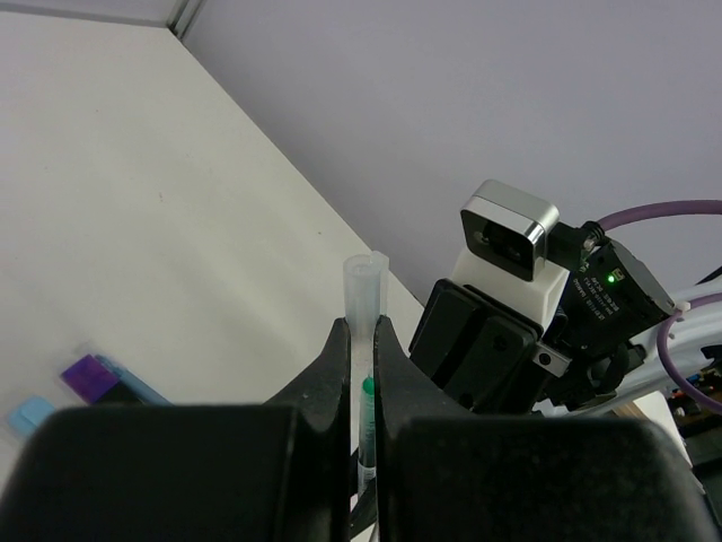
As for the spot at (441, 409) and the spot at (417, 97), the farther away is the spot at (417, 97).
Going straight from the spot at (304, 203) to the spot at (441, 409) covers twenty-six inches.
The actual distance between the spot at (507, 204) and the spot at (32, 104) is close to twenty inches.
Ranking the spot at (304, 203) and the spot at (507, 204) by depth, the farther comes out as the spot at (304, 203).
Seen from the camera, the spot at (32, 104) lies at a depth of eighteen inches.
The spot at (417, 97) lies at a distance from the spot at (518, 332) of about twenty-three inches.
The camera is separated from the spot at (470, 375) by eight inches.
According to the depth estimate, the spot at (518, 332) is eight inches from the camera.
